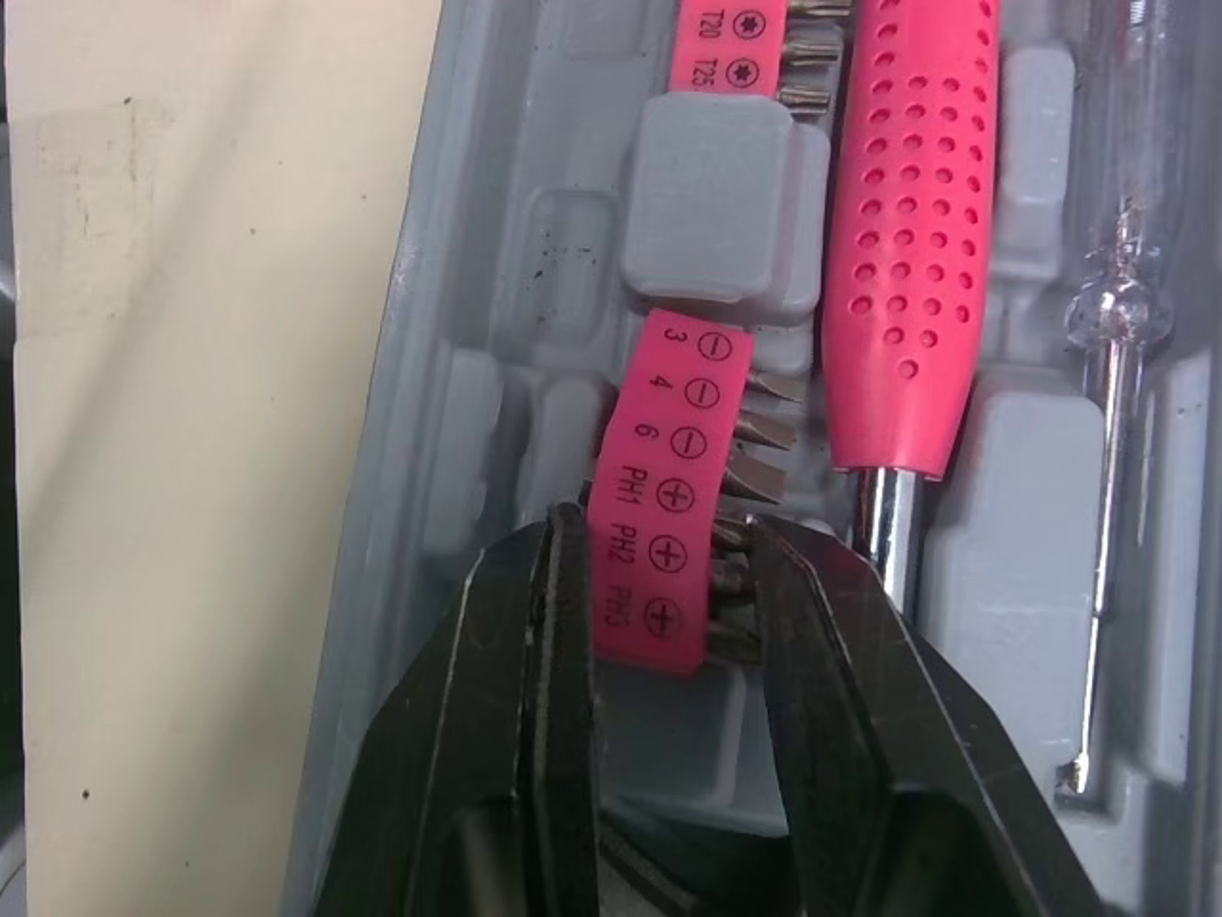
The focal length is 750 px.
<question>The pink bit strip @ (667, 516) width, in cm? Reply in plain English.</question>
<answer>The span of the pink bit strip @ (667, 516) from edge to edge is 1.6 cm.</answer>
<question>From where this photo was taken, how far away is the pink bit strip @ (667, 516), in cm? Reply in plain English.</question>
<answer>Looking through the camera, the pink bit strip @ (667, 516) is about 9.5 cm away.</answer>
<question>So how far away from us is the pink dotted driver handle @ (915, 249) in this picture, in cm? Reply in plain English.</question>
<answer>From where the picture was taken, the pink dotted driver handle @ (915, 249) is about 9.7 cm away.</answer>
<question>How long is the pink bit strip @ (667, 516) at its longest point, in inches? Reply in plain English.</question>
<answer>In the real world, the longest dimension of the pink bit strip @ (667, 516) is about 1.8 in.</answer>
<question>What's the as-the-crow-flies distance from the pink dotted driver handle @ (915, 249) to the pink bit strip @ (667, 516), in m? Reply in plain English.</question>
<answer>The actual distance between the pink dotted driver handle @ (915, 249) and the pink bit strip @ (667, 516) is close to 0.048 m.</answer>
